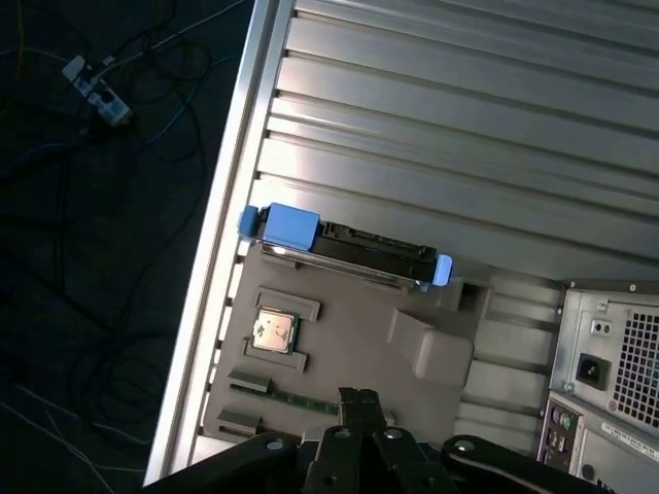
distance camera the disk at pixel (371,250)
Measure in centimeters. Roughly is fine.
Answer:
22 cm
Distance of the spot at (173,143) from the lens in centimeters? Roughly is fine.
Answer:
120 cm
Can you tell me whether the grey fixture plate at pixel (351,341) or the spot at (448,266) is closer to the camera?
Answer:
the spot at (448,266)
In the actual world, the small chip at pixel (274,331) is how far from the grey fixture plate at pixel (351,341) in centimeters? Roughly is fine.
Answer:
7 cm
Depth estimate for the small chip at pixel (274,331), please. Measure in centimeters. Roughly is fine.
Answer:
35 cm
